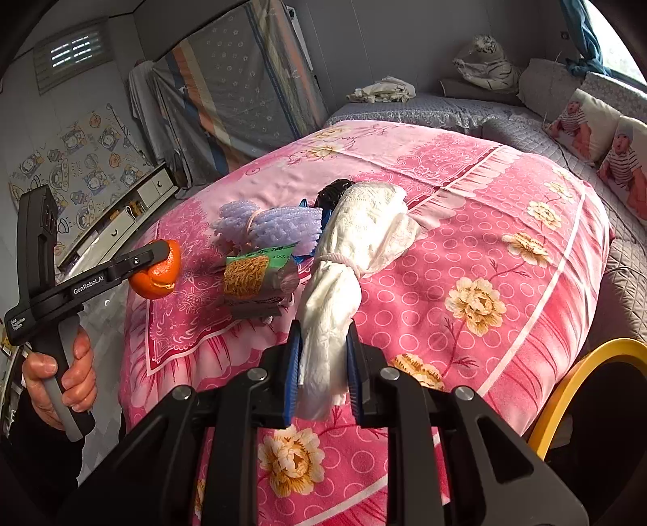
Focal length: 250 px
Can you estimate how far pixel (291, 89) is from pixel (346, 356) (centimetres)?
Answer:
approx. 205.0 centimetres
Please tell me the depth of pixel (291, 89) as seen from the camera. I need it in centimetres.
Answer:
approx. 158.2 centimetres
From this vantage point, how far off is pixel (346, 356) (centimetres)?
Answer:
approx. 10.2 centimetres
How far from the camera would you say pixel (332, 86) is (centimetres)?
Answer:
approx. 188.7 centimetres
How far back from pixel (477, 313) is pixel (230, 165) along the optical axis (centimetres)?
Answer:
approx. 208.0 centimetres
Give me the direct distance from pixel (396, 128) to pixel (477, 313). I need it in centimetres.
Answer:
approx. 51.4 centimetres
